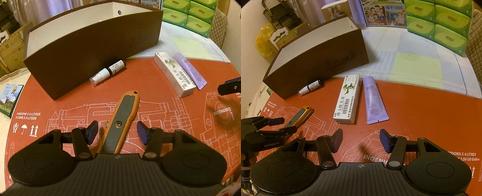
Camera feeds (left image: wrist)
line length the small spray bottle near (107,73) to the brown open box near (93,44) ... 0.07 m
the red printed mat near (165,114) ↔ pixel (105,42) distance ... 0.18 m
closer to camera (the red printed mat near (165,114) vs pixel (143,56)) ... the red printed mat near (165,114)
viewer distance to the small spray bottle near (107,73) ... 0.23 m
